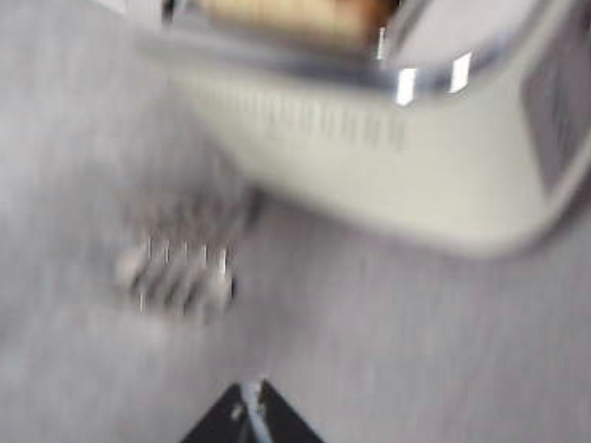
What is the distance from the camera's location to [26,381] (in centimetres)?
55.1

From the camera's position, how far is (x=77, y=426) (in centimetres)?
51.1

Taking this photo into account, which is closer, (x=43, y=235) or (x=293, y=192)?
(x=293, y=192)

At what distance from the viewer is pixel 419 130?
0.337m

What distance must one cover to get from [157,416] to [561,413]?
25.9cm

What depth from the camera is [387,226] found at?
0.476 meters

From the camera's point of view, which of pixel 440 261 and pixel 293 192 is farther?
pixel 293 192

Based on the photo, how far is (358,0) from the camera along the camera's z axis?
332 mm

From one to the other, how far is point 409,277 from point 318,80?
17.5 centimetres

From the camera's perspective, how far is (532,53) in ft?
1.062

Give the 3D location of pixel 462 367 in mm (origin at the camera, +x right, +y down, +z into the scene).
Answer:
(98, 86, 426)

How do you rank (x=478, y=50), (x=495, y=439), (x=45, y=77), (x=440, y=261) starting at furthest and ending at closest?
(x=45, y=77) > (x=440, y=261) > (x=495, y=439) > (x=478, y=50)

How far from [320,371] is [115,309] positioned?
18.3 cm

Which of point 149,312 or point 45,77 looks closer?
point 149,312

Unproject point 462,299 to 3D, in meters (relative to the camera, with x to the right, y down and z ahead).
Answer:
(0.102, 0.048, 0.447)

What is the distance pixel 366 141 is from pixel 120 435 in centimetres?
27.8

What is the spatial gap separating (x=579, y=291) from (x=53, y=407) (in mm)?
373

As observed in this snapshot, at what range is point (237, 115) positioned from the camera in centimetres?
42.4

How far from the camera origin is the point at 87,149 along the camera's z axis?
65.6cm

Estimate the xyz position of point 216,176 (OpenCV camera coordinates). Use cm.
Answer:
(-6.4, -3.6, 57.8)

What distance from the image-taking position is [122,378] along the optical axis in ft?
1.697

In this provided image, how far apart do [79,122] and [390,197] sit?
0.376 metres

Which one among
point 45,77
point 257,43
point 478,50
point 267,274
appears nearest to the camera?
point 478,50
